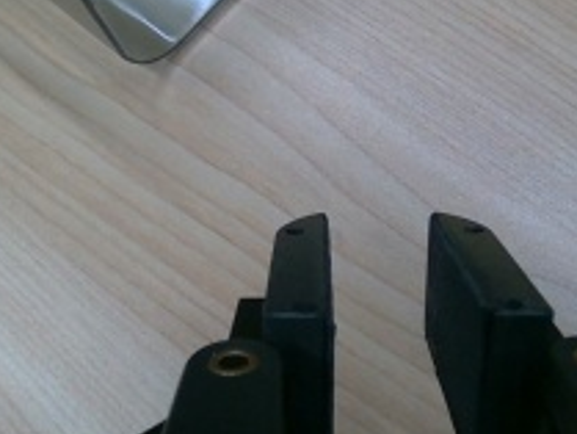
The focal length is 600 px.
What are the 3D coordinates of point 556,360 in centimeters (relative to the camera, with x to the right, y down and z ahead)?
(3.2, 1.7, 6.9)

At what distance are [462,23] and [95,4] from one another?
101mm

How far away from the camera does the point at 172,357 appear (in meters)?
0.155

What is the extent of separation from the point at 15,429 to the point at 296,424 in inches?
4.17

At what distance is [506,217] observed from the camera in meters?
0.157

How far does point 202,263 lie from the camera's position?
0.161 metres

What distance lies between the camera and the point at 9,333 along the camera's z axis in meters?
0.160

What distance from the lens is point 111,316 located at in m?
0.159

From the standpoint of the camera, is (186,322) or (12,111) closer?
(186,322)

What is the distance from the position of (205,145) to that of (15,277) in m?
0.062

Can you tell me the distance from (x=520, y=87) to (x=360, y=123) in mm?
47

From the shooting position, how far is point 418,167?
0.163 metres

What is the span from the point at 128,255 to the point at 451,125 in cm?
9.5

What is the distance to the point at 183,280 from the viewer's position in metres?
0.160

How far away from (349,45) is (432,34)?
2.4cm

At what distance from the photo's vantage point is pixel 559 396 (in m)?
0.067

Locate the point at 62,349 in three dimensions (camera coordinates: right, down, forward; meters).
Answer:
(-0.058, 0.034, 0.158)

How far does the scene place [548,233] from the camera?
6.11 inches

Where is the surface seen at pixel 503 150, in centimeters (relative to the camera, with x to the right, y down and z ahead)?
(6.0, -1.8, 16.2)
